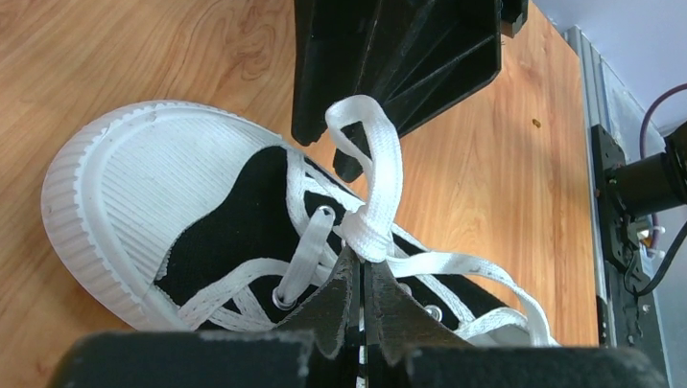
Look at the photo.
Input: The surface at (x=595, y=229) — depth?
Output: Depth: 42.6 cm.
Input: Estimate how far from the lens the surface at (x=27, y=19) is.
Output: Roughly 17.2 cm from the viewpoint.
Input: hey which is further back, the surface at (x=533, y=18) or the surface at (x=3, y=109)
Output: Probably the surface at (x=533, y=18).
Input: Pick the nearer of the surface at (x=549, y=61) and the surface at (x=53, y=175).
Output: The surface at (x=53, y=175), by the look of it.
Input: Estimate the distance from the camera to the surface at (x=93, y=330).
Output: Estimated at 14.8 cm.
Input: how far is the surface at (x=27, y=19) from the surface at (x=549, y=61) in real life
Output: 52.1 cm
